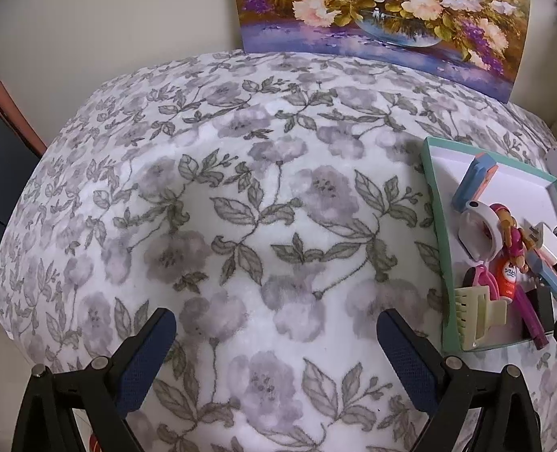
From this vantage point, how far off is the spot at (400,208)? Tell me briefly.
Roughly 23.5 centimetres from the viewpoint.
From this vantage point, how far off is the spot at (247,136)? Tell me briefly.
Roughly 30.3 centimetres from the viewpoint.
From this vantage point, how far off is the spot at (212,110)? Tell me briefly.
Roughly 34.2 centimetres from the viewpoint.
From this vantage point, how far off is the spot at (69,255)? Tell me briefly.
Roughly 25.5 centimetres from the viewpoint.
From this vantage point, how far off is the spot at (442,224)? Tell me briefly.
Roughly 19.7 centimetres from the viewpoint.
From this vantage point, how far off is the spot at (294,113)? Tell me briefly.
Roughly 31.5 centimetres from the viewpoint.
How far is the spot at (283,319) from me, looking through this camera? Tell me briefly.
That's 19.9 centimetres.
